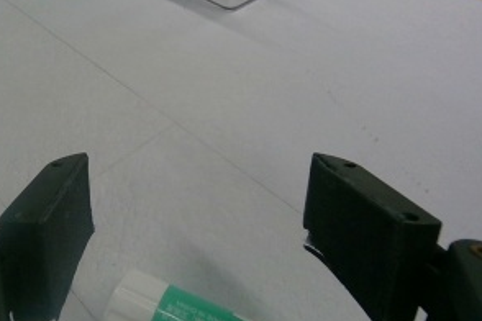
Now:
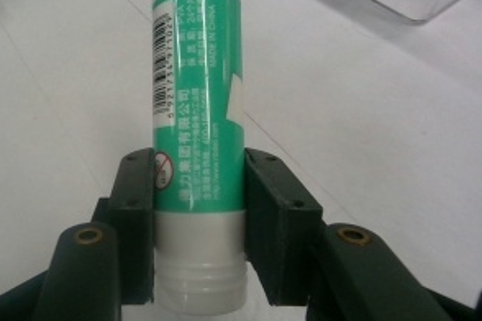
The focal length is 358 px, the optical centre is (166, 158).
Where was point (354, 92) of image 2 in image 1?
[186, 50]
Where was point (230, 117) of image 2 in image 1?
moved
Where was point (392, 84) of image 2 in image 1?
[214, 44]
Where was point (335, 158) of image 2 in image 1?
[171, 91]
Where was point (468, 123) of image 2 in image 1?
[267, 67]
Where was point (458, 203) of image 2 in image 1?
[263, 114]
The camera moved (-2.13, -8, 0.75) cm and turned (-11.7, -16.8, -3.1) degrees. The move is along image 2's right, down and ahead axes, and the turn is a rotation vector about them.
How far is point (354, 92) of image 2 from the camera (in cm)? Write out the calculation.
Same point in image 1: (186, 50)
Lens distortion: small
Corrected for the turn = (186, 50) rotated by (11.7, 16.8, 3.1) degrees = (313, -43)
Disparity in y = -43 - 92 = -135 px
Pixels from centre = -43 - 158 = -201 px
Depth = (focal length * move down - pixels from centre * move ahead) / disparity = (358 * (-8) - (-201) * 0.75) / (-135) = (-2864 - (-150.75)) / (-135) = -2713.25 / (-135) = 20.1 cm
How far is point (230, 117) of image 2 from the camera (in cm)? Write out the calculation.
Same point in image 1: it moved, so can't triangulate
Depth by eye ~ 8.6 cm
